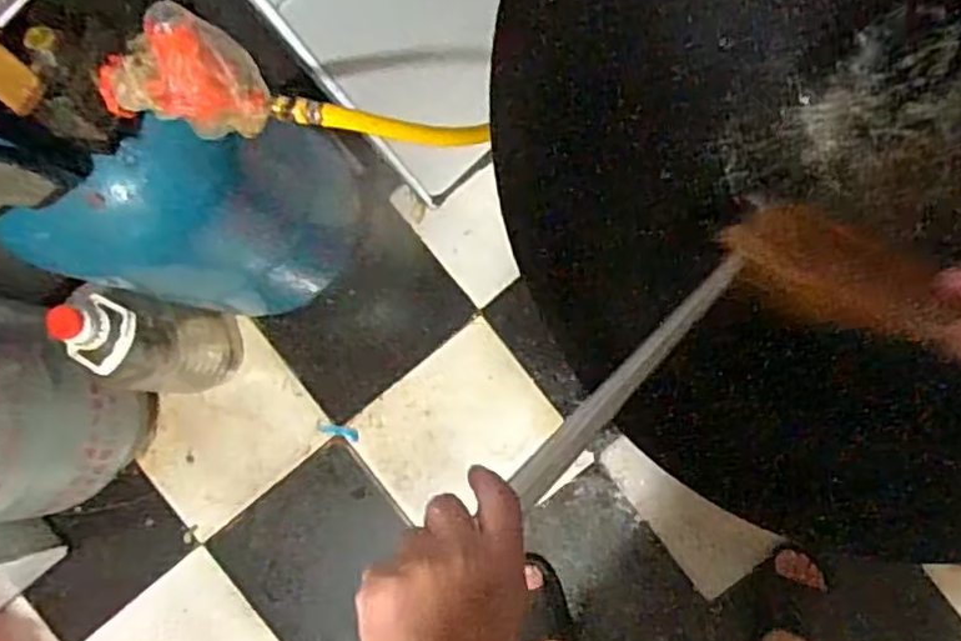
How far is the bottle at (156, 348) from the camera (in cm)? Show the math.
Endpoints: (45, 320), (240, 366)
Physical size ≈ 29.5 cm
Size in pixels = √((240 - 45)² + (366 - 320)²) = 200 px
Focal length ≈ 780 px
Distance from the camera = focal length × physical size / size in pixels = 780 × 29.5 / 200 = 115.0 cm
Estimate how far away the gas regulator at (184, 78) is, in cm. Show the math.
Endpoints: (97, 88), (268, 88)
Physical size ≈ 14.0 cm
Size in pixels = 268 - 97 = 171 px
Distance from the camera = focal length × physical size / size in pixels = 780 × 14.0 / 171 = 63.9 cm
